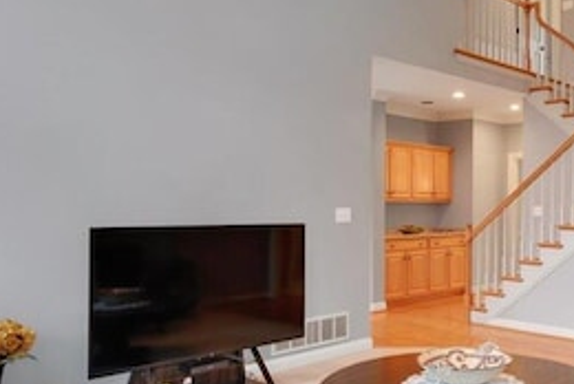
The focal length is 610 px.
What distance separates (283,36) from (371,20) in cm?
93

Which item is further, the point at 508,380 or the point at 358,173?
the point at 358,173

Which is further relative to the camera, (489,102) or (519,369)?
(489,102)

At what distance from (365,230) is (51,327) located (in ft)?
8.11

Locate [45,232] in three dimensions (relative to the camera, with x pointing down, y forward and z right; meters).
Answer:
(0.24, 3.98, -1.30)

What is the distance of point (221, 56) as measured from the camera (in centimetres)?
458

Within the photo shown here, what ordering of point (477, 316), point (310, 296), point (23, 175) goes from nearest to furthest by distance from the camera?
1. point (23, 175)
2. point (310, 296)
3. point (477, 316)

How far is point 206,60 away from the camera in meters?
4.52

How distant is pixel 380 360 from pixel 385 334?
9.00ft

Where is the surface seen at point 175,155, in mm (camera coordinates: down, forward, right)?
(-239, 4405, -674)

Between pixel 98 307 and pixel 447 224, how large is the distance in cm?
604

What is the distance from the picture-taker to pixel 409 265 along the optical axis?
24.7ft

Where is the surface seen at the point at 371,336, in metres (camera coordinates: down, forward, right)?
(1.32, 5.52, 0.80)

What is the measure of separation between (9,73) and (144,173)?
892 millimetres

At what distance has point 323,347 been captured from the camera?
5.03m

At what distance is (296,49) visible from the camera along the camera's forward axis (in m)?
4.94

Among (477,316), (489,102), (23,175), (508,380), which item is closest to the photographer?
(508,380)

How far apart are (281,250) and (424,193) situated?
4.44 meters

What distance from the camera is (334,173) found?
17.0 ft

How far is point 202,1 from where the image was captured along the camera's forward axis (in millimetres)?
4497

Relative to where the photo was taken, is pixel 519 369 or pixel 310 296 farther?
pixel 310 296

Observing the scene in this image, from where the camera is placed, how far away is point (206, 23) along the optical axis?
452 cm

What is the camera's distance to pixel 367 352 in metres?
5.20
